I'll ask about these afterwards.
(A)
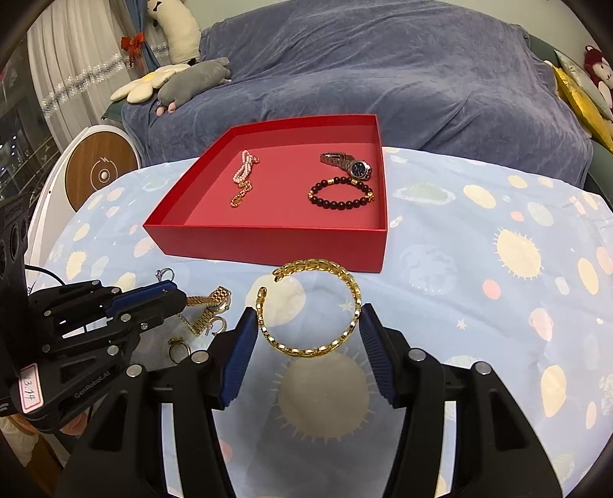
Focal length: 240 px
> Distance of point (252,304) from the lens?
Looks like 189 mm.
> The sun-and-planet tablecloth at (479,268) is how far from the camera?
It's about 171 mm away.
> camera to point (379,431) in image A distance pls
It's roughly 112 mm from the lens.
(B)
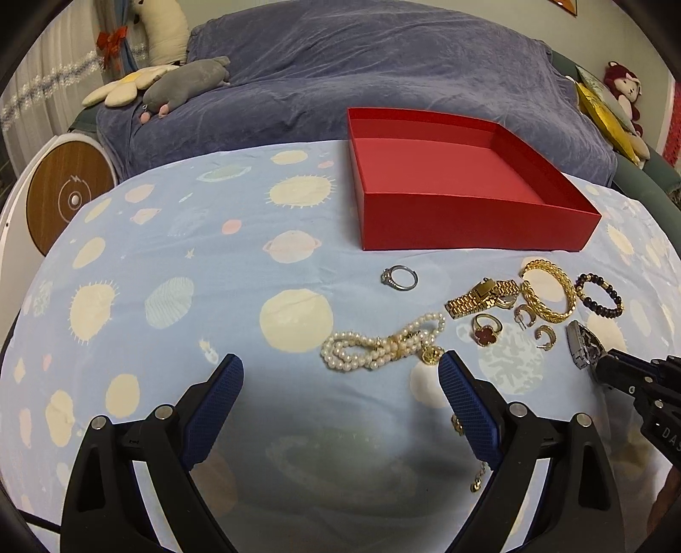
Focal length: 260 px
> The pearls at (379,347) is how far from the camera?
I'd say 134 mm.
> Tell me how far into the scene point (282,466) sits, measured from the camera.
Maybe 103 mm.
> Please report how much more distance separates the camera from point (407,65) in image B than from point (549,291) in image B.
By about 625 mm.
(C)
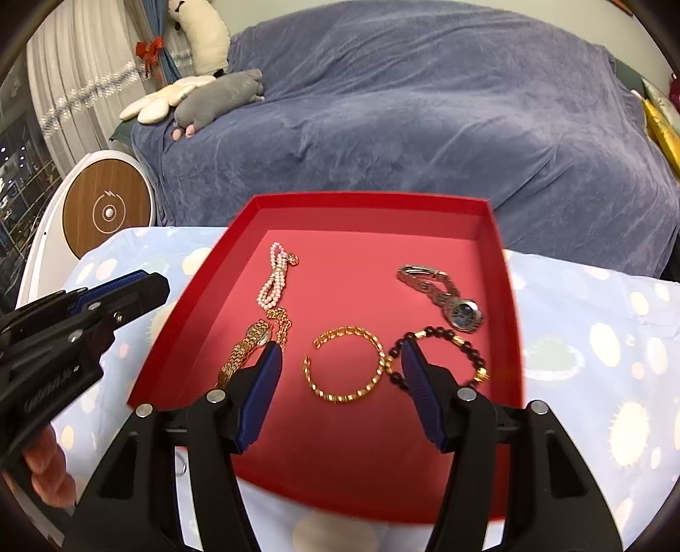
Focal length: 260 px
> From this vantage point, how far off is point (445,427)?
The depth is 62 mm.
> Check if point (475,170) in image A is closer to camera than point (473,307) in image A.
No
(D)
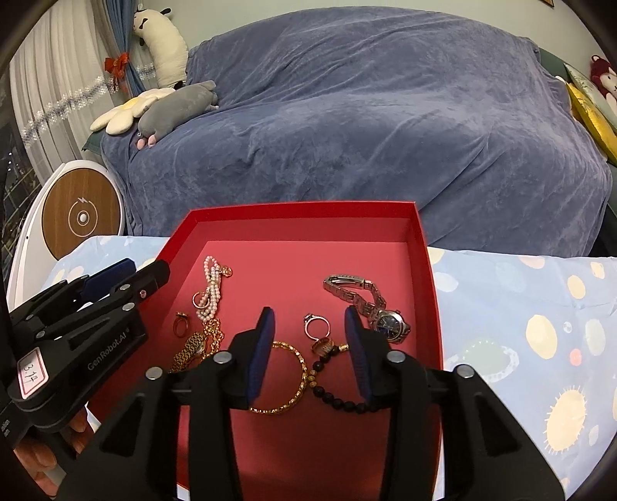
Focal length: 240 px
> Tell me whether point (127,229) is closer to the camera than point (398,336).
No
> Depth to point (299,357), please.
Around 164 mm.
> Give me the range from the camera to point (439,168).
I'd estimate 529 mm.
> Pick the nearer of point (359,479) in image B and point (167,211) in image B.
Point (359,479) in image B is in front.
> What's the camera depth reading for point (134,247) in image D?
Roughly 305 mm.
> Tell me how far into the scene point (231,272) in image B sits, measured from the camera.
Roughly 181 mm.
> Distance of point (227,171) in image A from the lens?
About 343 mm from the camera.
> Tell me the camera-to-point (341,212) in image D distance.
About 215 mm.
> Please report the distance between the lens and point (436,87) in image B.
Somewhere near 675 mm.
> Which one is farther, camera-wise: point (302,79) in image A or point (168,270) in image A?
Point (302,79) in image A is the more distant one.
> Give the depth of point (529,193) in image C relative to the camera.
515 mm.
